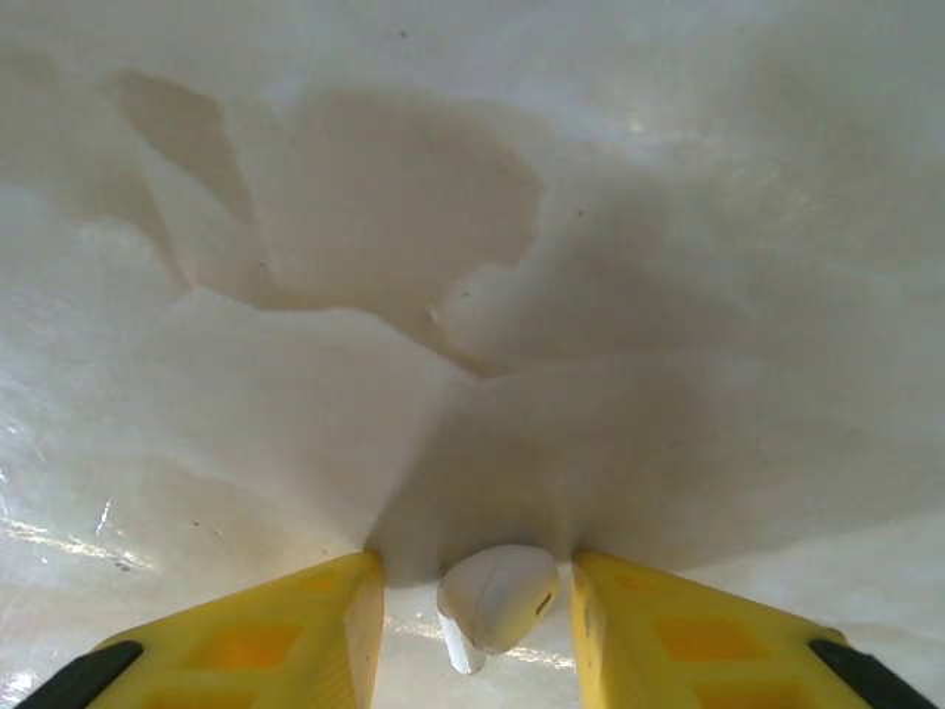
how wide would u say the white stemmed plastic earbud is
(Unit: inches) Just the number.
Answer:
0.6
